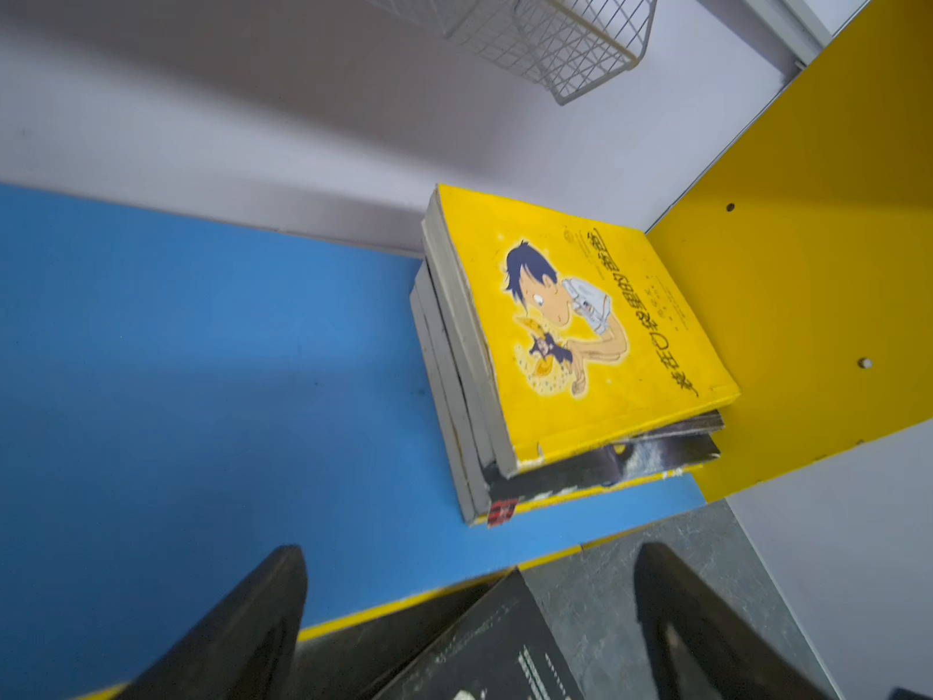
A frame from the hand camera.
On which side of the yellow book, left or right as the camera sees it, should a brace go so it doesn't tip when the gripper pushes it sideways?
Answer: right
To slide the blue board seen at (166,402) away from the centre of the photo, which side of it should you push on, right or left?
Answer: right
